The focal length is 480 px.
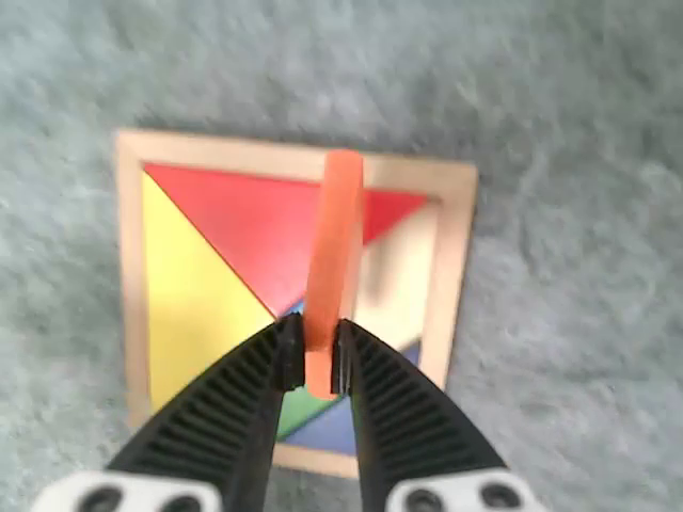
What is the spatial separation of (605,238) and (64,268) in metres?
0.200

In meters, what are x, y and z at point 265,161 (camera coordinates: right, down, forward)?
(-0.029, -0.031, 0.158)

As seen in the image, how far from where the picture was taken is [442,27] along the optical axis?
0.489ft

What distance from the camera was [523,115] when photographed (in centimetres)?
15.2

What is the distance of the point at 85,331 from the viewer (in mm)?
198

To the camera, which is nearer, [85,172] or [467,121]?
[467,121]

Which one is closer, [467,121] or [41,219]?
[467,121]

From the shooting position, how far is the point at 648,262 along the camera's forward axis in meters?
0.159

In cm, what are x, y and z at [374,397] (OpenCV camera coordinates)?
(0.4, 2.9, 9.8)

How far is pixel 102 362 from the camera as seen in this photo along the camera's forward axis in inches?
7.90

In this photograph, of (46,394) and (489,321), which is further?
(46,394)

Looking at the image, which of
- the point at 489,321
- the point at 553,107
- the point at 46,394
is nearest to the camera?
the point at 553,107

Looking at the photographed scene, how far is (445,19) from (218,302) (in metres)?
0.120

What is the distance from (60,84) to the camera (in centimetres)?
17.1

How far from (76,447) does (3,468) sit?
47mm

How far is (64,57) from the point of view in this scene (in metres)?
0.168

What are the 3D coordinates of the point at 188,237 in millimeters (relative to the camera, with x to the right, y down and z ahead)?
(-57, -7, 169)

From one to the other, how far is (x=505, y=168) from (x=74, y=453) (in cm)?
21.7

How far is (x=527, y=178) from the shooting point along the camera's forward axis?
0.516 ft

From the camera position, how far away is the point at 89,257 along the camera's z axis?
189 mm

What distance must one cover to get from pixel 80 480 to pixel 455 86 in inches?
5.51

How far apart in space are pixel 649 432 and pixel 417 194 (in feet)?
0.398

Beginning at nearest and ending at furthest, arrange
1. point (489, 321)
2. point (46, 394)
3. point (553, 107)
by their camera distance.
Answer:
1. point (553, 107)
2. point (489, 321)
3. point (46, 394)
